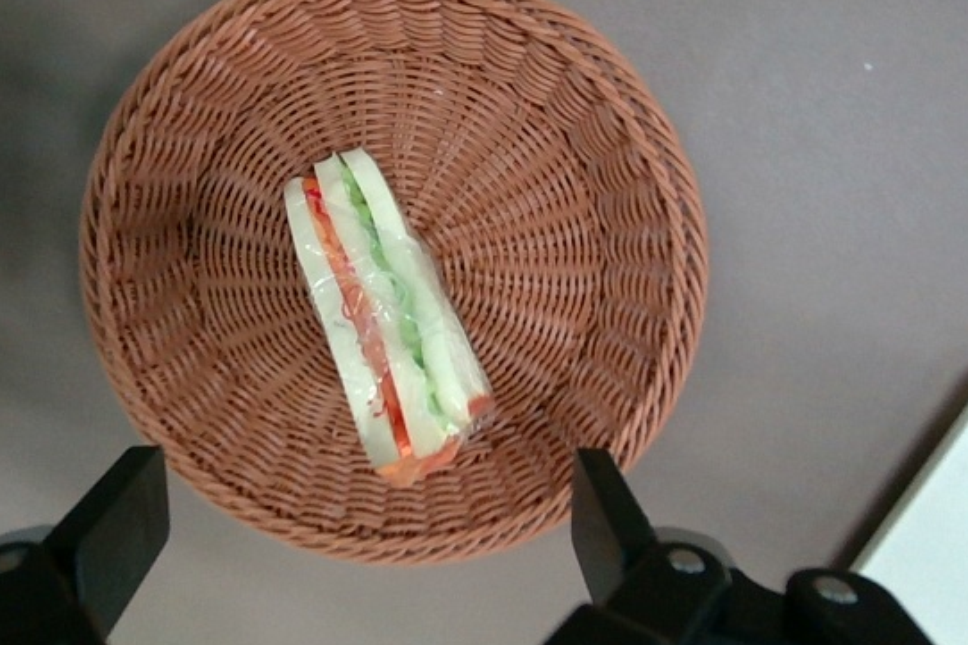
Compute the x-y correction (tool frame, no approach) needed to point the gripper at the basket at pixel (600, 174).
9.9 cm right and 5.3 cm up
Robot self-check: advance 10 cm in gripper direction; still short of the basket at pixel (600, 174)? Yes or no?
Yes
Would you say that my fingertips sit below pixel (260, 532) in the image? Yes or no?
No
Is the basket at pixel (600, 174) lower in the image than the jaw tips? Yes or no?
No
